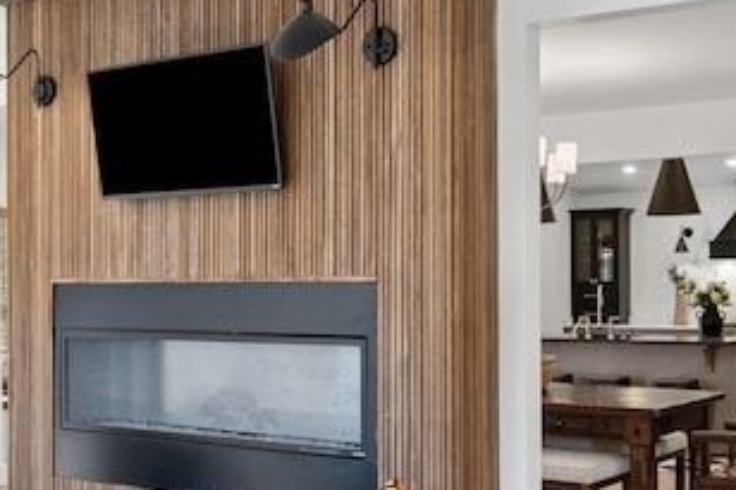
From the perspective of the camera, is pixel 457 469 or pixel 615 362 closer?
pixel 457 469

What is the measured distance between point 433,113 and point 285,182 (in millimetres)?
605

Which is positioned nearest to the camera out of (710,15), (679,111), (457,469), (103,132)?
(457,469)

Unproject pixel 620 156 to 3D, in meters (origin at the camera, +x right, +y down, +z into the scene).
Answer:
(1.70, -0.59, 8.48)

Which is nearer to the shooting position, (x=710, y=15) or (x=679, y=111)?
(x=710, y=15)

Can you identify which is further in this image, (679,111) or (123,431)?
(679,111)

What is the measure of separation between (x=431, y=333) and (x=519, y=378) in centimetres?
36

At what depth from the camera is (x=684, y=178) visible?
9.58 metres

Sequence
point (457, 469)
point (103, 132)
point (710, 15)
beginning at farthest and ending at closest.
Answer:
point (710, 15) > point (103, 132) > point (457, 469)

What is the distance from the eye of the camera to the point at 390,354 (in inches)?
148

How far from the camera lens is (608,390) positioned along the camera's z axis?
6327 millimetres

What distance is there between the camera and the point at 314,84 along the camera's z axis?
13.1 ft

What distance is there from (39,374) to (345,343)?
1434 millimetres

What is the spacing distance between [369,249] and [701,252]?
8.63 m

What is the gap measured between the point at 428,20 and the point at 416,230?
2.09 ft

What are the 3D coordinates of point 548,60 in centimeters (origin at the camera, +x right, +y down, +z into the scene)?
(94, -96, 655)

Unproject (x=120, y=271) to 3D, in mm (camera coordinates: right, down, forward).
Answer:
(-922, 96, 4414)

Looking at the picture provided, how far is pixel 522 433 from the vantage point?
3839 millimetres

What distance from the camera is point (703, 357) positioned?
8656 millimetres

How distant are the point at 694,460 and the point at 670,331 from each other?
4.77 m

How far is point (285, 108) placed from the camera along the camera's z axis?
4.05 metres

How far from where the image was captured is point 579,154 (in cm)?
858

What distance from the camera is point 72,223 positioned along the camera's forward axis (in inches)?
179
